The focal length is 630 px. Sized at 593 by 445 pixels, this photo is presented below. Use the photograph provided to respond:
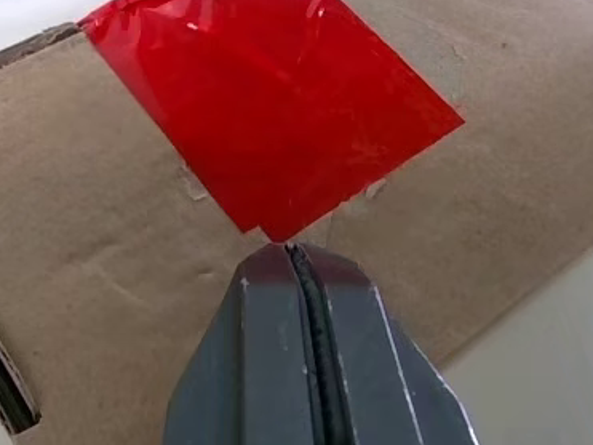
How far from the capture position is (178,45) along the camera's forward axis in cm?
12.4

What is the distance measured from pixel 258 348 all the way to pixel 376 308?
0.017m

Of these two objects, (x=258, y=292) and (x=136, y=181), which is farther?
(x=136, y=181)

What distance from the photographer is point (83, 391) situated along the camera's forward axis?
92 millimetres

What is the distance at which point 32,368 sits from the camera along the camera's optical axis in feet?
0.301

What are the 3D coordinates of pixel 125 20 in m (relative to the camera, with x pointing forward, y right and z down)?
(0.125, -0.034, -0.041)

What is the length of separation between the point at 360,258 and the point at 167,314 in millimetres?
33

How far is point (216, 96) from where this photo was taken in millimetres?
121

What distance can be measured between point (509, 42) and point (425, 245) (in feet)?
0.159

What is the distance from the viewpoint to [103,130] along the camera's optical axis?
0.114m

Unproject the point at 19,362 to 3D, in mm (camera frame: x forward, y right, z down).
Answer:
(92, -42, 21)

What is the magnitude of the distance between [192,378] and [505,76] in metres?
0.087

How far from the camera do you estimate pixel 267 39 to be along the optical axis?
0.416 ft

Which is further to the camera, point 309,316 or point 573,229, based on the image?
point 573,229

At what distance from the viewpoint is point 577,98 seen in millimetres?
126

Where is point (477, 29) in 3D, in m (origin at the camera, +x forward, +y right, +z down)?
(0.131, 0.037, -0.039)

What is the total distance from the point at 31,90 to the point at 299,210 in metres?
0.057

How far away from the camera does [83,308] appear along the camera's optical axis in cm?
9.8

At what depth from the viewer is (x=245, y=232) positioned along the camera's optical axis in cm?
10.7

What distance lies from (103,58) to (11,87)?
1.8 cm
